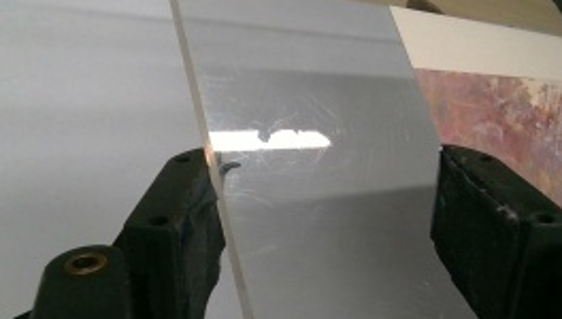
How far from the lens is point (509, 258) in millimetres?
76

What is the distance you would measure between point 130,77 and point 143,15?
3.5cm

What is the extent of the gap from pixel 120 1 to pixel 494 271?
0.606 feet

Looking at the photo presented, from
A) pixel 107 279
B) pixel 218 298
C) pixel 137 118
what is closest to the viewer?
pixel 107 279

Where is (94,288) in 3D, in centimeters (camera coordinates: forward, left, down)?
(6.5, 2.6, 1.8)

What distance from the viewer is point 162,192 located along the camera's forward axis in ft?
0.284

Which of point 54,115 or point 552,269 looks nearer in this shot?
point 552,269

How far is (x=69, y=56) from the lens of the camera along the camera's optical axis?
17.9 cm

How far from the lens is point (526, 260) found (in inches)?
2.91

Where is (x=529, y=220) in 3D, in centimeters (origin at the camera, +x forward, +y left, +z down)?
(7.3, -4.1, 1.0)

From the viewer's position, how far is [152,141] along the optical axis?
0.582 ft

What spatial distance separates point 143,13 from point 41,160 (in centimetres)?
8.4

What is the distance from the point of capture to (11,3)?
17.9 cm

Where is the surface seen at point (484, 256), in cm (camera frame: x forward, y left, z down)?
(8.4, -3.8, 1.8)

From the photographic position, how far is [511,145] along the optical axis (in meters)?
0.152

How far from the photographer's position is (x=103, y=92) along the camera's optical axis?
178 millimetres

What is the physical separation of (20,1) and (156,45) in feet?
0.168

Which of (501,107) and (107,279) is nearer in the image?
(107,279)

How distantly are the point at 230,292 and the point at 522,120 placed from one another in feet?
0.393

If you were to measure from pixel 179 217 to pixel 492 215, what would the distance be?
0.055 metres

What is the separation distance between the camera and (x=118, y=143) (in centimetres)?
17.1

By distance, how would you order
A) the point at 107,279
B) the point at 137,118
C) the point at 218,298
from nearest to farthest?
the point at 107,279
the point at 218,298
the point at 137,118

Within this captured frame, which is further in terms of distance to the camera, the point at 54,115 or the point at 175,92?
the point at 175,92
